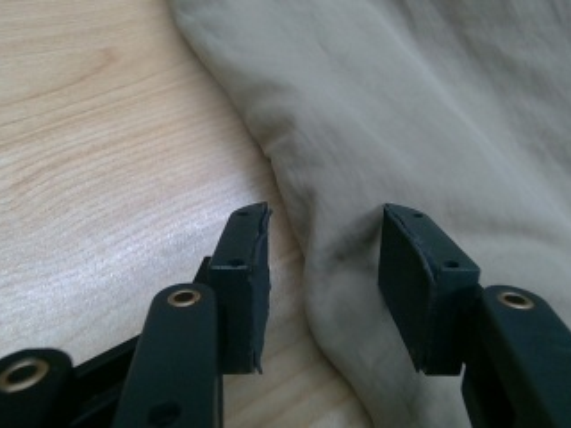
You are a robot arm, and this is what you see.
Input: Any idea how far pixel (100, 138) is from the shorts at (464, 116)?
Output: It comes to 0.142 meters.
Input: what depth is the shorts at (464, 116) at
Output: It's roughly 0.161 meters from the lens.
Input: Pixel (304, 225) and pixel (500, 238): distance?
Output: Roughly 0.067 meters in a straight line.
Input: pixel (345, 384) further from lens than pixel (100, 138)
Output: no
